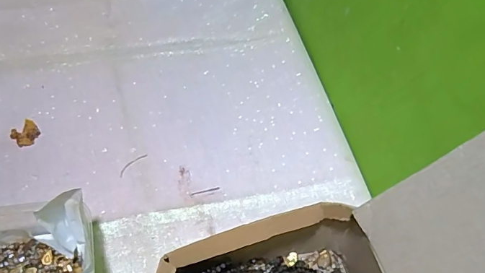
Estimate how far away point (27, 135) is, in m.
0.537
